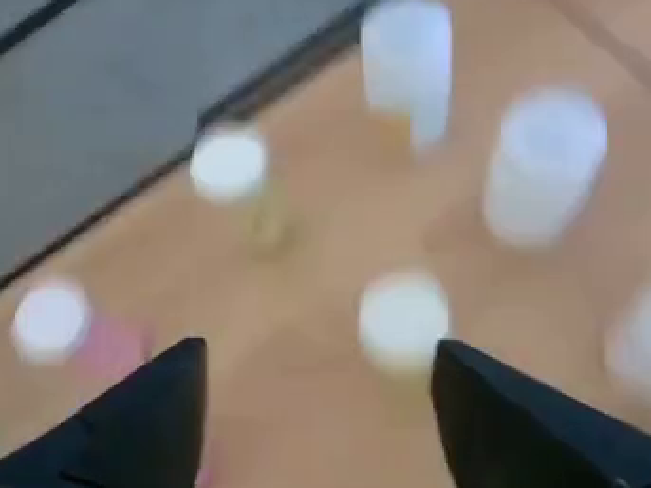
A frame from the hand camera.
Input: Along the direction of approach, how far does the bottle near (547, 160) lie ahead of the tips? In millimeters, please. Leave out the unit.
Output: 94
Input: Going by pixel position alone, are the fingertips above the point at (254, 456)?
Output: yes
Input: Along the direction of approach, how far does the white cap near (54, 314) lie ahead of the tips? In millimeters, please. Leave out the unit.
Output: 95
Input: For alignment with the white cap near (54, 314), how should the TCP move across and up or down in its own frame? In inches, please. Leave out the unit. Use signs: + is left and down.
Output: [3.2, 1.2]
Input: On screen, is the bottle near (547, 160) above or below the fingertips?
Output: above
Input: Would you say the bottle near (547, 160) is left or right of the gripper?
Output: right
